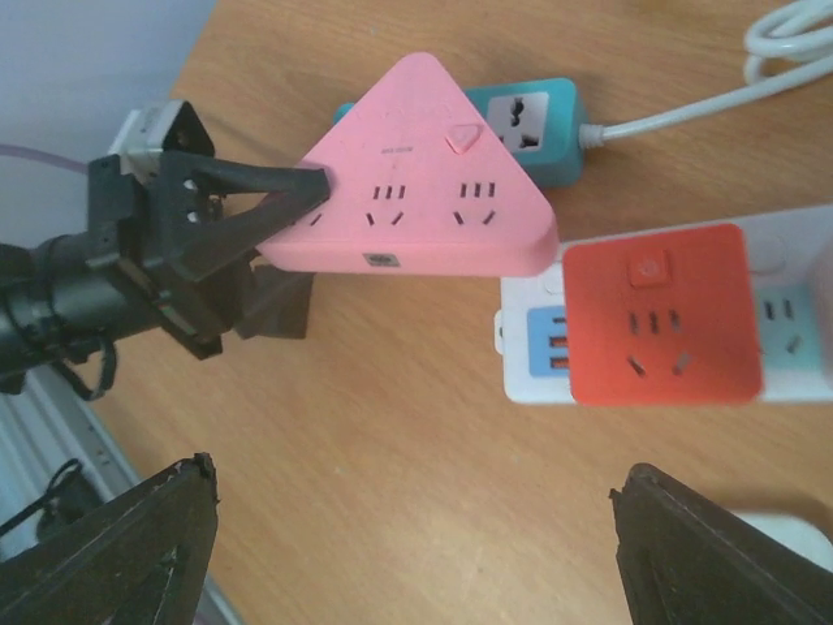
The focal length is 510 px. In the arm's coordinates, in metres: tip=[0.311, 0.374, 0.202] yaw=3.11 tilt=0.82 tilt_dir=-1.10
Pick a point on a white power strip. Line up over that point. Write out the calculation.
White power strip: pixel (788, 241)
Going straight down, the gripper lands at: (589, 455)
Error right in the image ≈ 0.091 m
Error up in the image ≈ 0.087 m
Image right, in the arm's axes = (cos(yaw), sin(yaw)) = (cos(3.11), sin(3.11)) = (-1.000, 0.032)
Image up, in the arm's axes = (-sin(yaw), cos(yaw)) = (-0.032, -1.000)
Move = error right × image right + error up × image up = 0.091 × (-1.000, 0.032) + 0.087 × (-0.032, -1.000) = (-0.094, -0.084) m
Goal = tip + move = (0.311, 0.374) + (-0.094, -0.084) = (0.217, 0.290) m
Distance to move = √((-0.094)² + (-0.084)²) = 0.126 m
Lined up already (within 0.02 m)? 0.126 ≥ 0.02, so no
